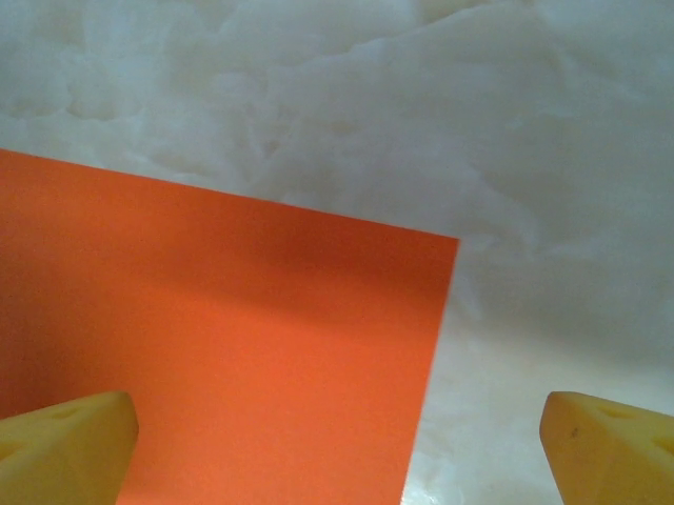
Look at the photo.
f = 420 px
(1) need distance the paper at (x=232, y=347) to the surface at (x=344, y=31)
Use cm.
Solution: Approximately 10.9 centimeters.
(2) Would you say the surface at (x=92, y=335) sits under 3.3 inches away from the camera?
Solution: No.
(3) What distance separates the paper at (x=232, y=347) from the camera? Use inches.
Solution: Approximately 5.5 inches.
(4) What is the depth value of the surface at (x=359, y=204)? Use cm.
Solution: Approximately 13.1 centimeters.
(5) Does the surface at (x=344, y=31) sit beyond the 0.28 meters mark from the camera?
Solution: No.
